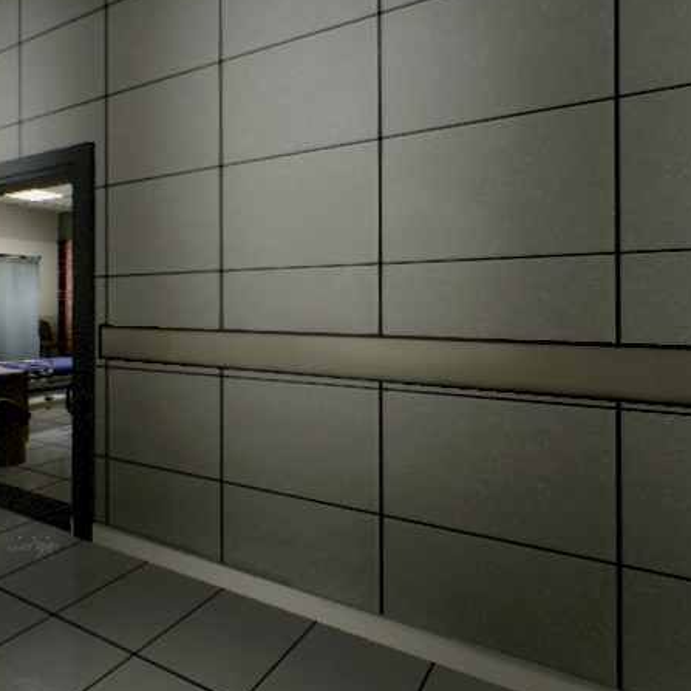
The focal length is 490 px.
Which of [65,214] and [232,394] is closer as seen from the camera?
[232,394]

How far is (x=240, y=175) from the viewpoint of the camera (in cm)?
220

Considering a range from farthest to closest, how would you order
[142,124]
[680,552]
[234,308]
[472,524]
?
[142,124], [234,308], [472,524], [680,552]

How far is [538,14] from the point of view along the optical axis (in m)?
1.55

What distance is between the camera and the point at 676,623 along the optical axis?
1.55 metres

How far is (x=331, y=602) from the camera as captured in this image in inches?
83.2

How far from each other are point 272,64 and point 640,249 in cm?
165

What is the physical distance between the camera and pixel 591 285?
5.12 ft

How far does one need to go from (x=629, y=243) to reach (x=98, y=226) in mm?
2562

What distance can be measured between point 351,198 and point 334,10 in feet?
2.57

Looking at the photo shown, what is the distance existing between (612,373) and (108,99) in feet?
9.01

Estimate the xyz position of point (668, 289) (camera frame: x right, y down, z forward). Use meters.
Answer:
(0.97, -0.17, 1.46)

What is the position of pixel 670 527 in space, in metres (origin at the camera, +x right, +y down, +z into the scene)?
(0.97, 0.54, 1.53)

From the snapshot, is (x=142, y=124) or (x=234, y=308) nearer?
(x=234, y=308)

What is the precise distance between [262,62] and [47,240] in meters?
10.7

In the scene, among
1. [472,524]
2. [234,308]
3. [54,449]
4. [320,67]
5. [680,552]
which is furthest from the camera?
[54,449]

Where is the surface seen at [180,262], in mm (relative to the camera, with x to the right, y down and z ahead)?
(-814, -420, 2414)

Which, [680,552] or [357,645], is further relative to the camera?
[357,645]

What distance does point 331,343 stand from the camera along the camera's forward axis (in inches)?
78.1

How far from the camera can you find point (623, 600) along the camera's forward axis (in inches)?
63.4

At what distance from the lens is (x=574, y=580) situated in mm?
1675

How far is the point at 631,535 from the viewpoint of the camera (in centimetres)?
158

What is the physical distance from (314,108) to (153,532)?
2203mm
